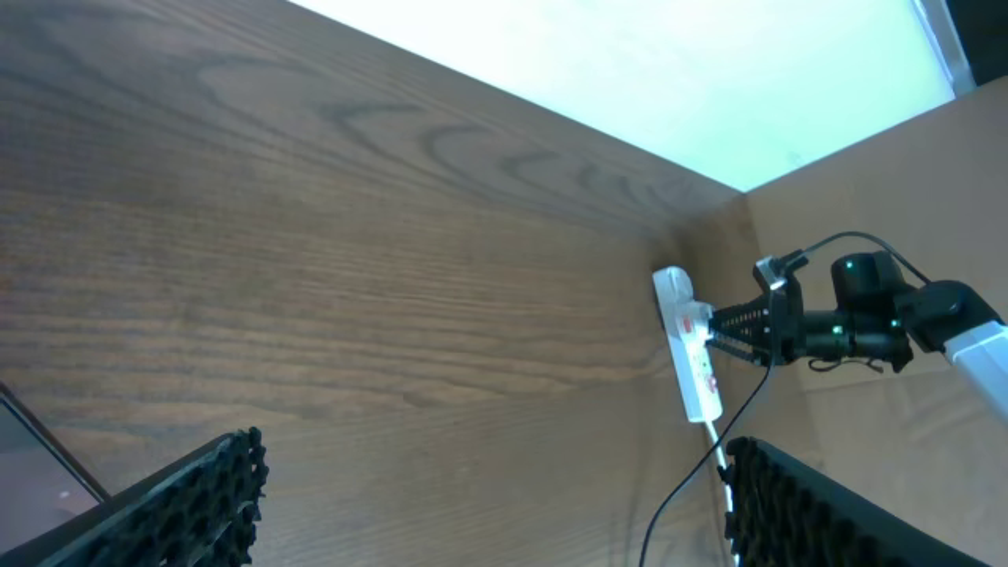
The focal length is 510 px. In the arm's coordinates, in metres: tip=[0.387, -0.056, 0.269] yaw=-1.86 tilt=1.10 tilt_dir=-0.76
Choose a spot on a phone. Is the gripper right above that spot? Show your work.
Phone: at (51, 490)
Where the gripper would land: (173, 507)
Offset right in the picture ≈ -0.055 m
Offset up in the picture ≈ 0.006 m
Picture right, in the arm's axes = (cos(yaw), sin(yaw)) = (cos(-1.86), sin(-1.86)) = (-0.285, -0.958)
Picture up, in the arm's axes = (-sin(yaw), cos(yaw)) = (0.958, -0.285)
Move = offset right · picture right + offset up · picture up = -0.055 · (-0.285, -0.958) + 0.006 · (0.958, -0.285) = (0.021, 0.051) m
Goal = tip + move = (0.387, -0.056) + (0.021, 0.051) = (0.408, -0.005) m
Distance to move = √(0.021² + 0.051²) = 0.055 m
Lined up (within 0.02 m)? 0.055 ≥ 0.02, so no
